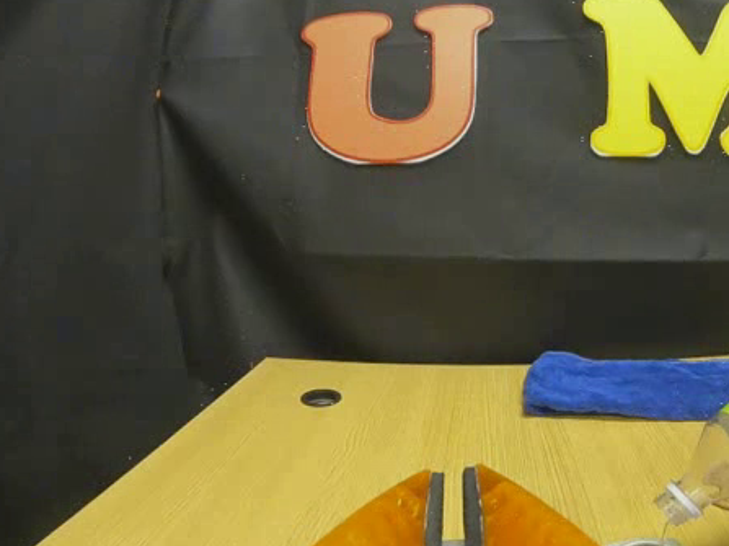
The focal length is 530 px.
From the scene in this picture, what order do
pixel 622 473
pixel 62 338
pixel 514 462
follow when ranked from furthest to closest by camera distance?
pixel 62 338 > pixel 514 462 > pixel 622 473

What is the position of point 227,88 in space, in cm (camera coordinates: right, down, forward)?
(-23.9, -34.5, 80.6)

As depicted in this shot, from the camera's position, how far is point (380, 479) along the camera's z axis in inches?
18.05

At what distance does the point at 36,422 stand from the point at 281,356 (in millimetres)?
431

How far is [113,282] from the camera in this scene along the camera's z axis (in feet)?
2.52

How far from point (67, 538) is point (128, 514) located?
6.7 cm

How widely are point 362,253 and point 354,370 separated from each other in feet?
0.65

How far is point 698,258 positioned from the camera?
0.62 metres

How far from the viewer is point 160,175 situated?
834 millimetres

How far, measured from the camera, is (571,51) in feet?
2.17

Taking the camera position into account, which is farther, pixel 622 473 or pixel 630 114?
pixel 630 114

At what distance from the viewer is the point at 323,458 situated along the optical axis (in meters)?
0.50

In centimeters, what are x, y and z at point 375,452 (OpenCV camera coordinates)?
(0.7, 21.1, 51.3)

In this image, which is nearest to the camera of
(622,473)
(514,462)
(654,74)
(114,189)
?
(622,473)

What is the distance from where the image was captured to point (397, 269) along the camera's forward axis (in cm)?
76.7

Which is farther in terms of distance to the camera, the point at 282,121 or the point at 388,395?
the point at 282,121

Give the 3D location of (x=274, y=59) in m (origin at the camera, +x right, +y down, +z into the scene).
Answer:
(-0.161, -0.400, 0.798)

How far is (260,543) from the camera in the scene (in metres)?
0.36

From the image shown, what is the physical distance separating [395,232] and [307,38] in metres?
0.40

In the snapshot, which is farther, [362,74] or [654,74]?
[362,74]

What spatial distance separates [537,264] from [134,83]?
2.398ft

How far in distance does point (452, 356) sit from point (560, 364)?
0.18 meters

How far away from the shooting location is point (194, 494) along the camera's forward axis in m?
0.42
